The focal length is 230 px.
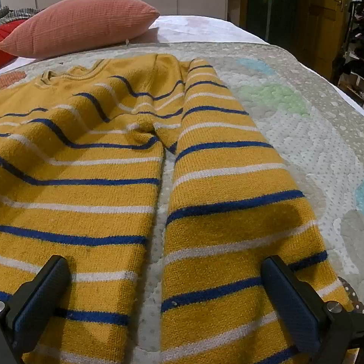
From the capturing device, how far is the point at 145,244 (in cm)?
11.2

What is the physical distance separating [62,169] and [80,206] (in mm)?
42

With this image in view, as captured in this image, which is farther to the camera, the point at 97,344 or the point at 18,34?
the point at 18,34

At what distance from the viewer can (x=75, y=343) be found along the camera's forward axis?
0.071m

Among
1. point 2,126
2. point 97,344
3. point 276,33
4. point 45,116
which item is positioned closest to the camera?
point 97,344

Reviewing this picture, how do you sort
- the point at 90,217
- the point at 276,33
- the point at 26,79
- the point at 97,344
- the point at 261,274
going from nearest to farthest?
the point at 97,344 < the point at 261,274 < the point at 90,217 < the point at 26,79 < the point at 276,33

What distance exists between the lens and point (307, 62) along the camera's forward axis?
7.129 feet

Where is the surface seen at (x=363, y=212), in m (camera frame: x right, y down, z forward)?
(0.135, 0.021, 0.131)

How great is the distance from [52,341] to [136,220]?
75 millimetres

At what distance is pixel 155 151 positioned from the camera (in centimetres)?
16.2

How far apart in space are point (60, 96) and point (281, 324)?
301 mm

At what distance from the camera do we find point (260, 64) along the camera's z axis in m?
0.346

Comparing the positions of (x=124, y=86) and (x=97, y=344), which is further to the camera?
(x=124, y=86)

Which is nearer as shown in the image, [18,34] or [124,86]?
[124,86]

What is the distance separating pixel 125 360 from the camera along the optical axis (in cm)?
7.5

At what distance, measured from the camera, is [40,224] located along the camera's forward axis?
0.368 ft

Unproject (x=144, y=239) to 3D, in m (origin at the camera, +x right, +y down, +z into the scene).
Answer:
(-0.019, 0.028, 0.112)

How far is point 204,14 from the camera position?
5.405 feet

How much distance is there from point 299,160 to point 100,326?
6.84 inches

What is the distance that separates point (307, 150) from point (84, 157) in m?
0.182

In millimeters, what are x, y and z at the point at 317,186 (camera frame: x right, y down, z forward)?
(99, 2, 149)

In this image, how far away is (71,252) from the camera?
104mm

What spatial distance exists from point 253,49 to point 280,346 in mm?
511
